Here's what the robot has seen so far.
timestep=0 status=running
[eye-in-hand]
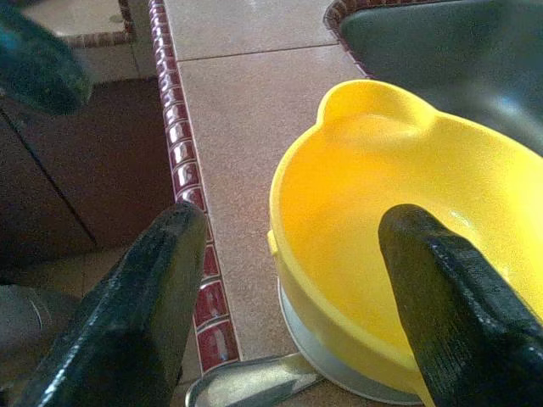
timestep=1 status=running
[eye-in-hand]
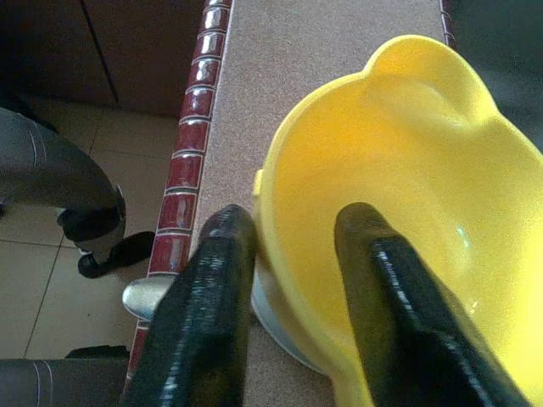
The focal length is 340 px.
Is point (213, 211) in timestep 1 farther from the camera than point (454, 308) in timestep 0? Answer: Yes.
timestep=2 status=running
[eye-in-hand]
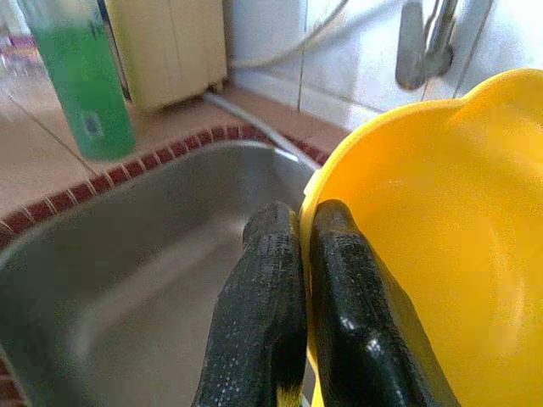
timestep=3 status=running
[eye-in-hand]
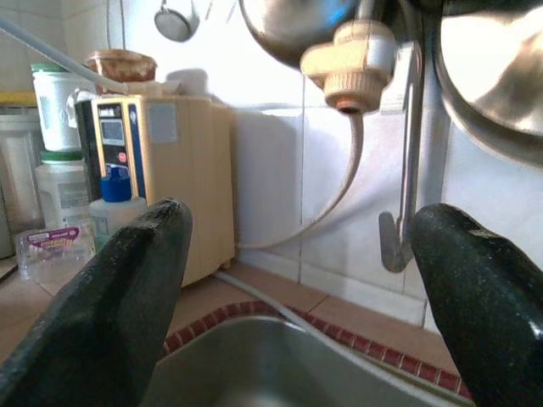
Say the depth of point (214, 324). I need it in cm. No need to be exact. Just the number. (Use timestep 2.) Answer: 6
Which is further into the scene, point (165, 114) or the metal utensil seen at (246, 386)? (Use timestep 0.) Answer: point (165, 114)
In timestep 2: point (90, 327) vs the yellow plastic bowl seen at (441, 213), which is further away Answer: point (90, 327)
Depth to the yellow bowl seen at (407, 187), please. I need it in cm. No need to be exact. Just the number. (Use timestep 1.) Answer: 16
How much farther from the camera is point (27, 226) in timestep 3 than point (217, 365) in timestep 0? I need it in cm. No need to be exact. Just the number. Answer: 57
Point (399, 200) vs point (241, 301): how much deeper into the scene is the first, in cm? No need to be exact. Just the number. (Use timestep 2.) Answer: 8
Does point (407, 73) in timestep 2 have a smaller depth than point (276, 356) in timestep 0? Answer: No.
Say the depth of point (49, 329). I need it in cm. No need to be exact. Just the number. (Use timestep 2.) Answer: 33
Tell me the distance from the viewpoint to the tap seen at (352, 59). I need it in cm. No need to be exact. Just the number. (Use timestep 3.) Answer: 21
